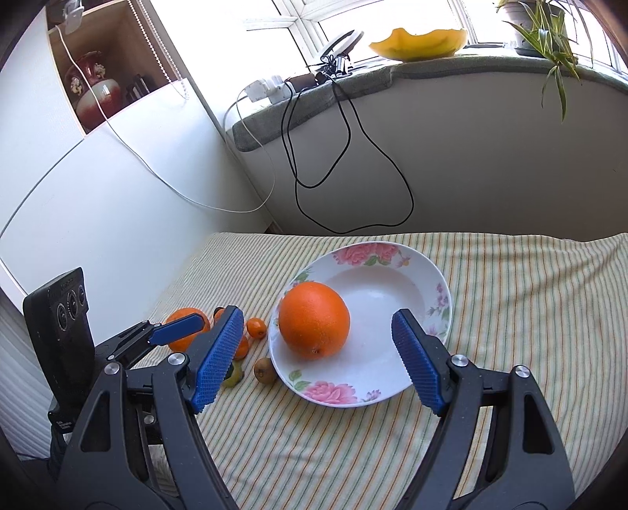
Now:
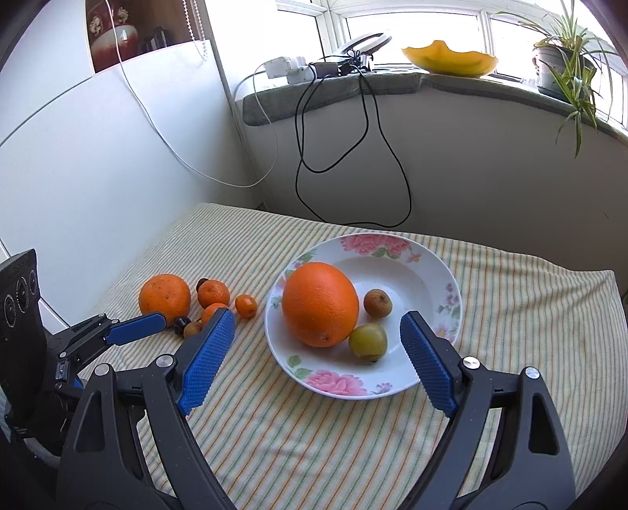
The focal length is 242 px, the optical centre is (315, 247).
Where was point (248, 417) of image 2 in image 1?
[263, 427]
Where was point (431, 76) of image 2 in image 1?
[401, 67]
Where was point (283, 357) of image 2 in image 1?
[285, 372]
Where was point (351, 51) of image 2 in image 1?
[326, 57]
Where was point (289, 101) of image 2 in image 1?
[274, 122]
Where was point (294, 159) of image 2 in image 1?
[290, 178]
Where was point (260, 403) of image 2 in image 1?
[272, 415]
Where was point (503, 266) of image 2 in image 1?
[503, 253]
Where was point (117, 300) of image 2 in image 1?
hidden
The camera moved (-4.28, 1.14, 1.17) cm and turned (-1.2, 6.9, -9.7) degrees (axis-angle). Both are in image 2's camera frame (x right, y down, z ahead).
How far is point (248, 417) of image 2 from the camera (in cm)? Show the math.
In image 1: (263, 427)
Lens distortion: too large to triangulate
Depth ~ 16.6 cm
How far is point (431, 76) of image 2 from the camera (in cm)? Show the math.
In image 1: (401, 67)
Lens distortion: too large to triangulate
Depth ~ 28.8 cm
